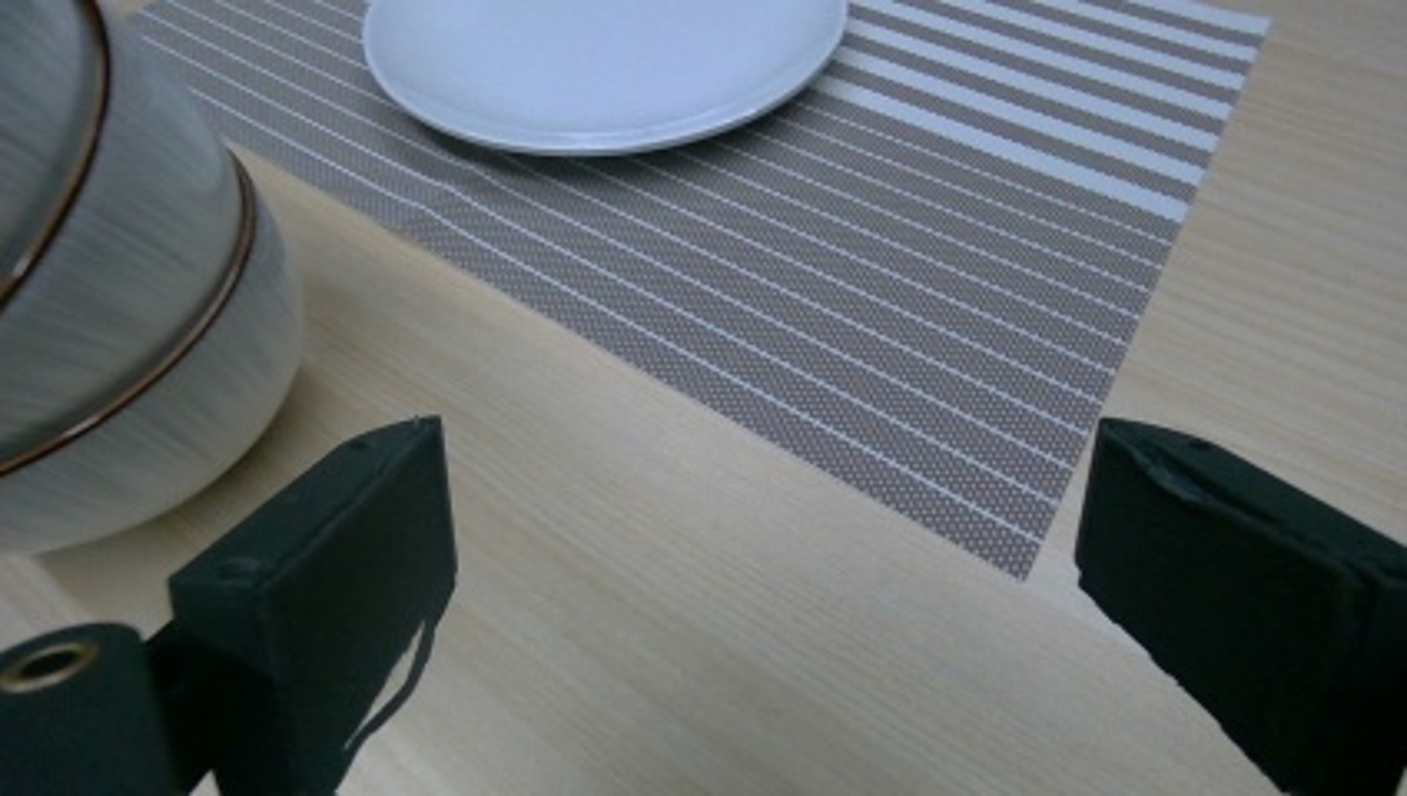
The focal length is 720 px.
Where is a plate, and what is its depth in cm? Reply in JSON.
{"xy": [598, 64], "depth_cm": 29.6}
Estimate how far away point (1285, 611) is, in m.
0.065
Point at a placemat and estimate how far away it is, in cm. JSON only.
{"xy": [927, 250], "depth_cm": 24.3}
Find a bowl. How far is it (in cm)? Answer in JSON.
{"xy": [114, 283], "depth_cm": 13.1}
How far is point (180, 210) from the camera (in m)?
0.143
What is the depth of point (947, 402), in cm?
21.0
